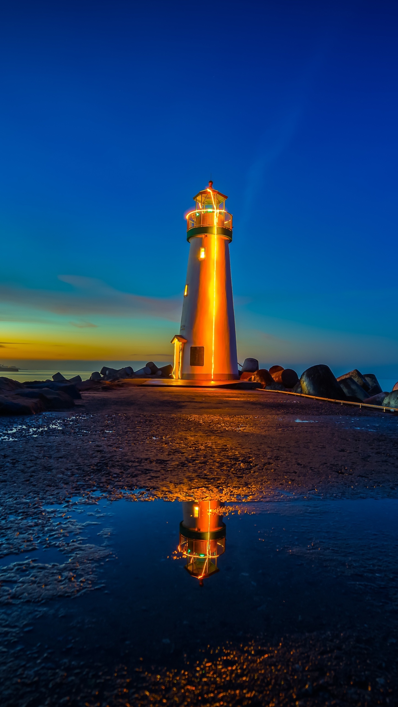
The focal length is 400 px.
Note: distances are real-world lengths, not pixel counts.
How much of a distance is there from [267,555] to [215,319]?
18977mm

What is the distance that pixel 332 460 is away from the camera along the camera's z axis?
401cm

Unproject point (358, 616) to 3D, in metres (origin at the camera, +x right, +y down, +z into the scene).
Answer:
(0.58, 0.97, 1.46)

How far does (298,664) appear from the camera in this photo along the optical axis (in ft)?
4.00

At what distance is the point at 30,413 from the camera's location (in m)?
7.56

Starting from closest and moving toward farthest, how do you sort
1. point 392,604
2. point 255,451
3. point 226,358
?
point 392,604 < point 255,451 < point 226,358

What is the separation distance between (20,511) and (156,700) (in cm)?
168

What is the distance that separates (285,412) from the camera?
8897mm

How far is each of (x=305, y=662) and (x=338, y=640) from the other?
0.17 metres

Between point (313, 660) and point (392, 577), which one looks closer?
point (313, 660)

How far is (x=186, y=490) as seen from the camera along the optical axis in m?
2.94

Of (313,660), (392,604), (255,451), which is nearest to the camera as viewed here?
(313,660)

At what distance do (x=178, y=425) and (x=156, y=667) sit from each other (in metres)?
5.22

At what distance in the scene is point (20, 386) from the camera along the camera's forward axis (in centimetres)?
1074

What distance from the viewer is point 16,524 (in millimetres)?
2244

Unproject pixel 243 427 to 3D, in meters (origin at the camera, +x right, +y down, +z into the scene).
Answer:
(0.72, 1.18, 6.34)

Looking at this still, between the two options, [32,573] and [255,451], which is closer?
[32,573]

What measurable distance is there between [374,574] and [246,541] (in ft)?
2.02

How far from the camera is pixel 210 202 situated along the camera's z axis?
21456mm

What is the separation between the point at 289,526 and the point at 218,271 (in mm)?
19315

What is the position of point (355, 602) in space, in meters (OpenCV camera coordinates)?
(0.61, 0.97, 1.55)

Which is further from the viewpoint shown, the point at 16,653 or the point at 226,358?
the point at 226,358

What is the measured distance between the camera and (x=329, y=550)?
1993mm
